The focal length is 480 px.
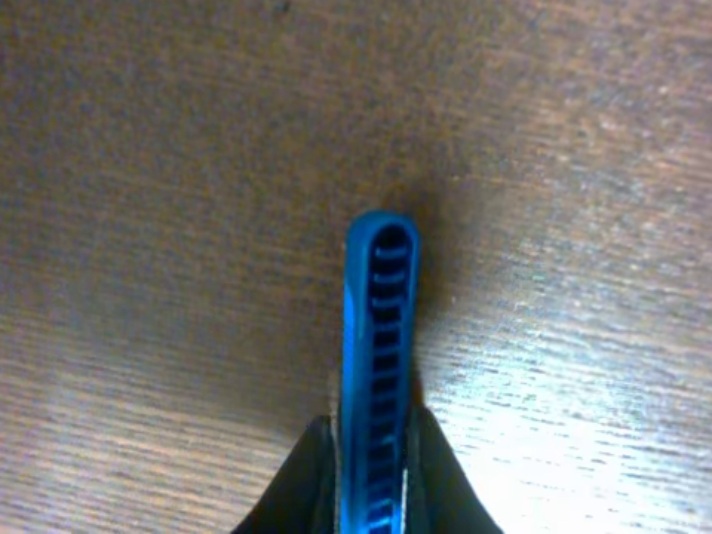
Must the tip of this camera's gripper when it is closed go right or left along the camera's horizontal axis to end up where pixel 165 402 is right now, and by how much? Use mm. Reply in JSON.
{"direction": "left", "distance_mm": 39}

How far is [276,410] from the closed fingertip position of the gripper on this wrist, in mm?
17

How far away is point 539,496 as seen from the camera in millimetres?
101

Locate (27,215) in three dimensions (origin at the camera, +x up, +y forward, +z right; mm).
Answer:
(10, 95, -66)

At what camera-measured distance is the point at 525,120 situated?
0.09 metres

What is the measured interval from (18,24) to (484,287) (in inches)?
3.94

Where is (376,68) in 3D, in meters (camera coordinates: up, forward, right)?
(0.036, 0.086, 0.004)

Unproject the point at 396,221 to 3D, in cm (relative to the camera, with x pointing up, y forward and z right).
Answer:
(0.8, 8.2, 0.7)

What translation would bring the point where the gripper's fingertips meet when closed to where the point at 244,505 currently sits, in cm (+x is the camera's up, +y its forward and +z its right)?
(-1.8, 1.0, -2.4)

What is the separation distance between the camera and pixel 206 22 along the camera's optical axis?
8.6 centimetres

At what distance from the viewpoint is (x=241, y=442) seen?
0.335 feet

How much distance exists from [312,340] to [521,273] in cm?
4.3

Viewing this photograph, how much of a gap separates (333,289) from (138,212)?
0.134 feet

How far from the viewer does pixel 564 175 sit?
0.09m

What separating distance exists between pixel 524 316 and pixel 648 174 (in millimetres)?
34

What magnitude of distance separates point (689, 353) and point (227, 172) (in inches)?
3.76

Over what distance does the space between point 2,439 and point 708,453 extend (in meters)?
0.15

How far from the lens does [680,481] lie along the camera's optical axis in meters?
0.10

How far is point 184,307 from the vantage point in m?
0.10

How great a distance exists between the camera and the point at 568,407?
9.6cm

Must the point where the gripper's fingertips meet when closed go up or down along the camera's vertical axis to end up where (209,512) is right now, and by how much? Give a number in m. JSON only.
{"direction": "down", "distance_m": 0.020}

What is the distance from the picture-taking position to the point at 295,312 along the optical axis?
0.10 meters
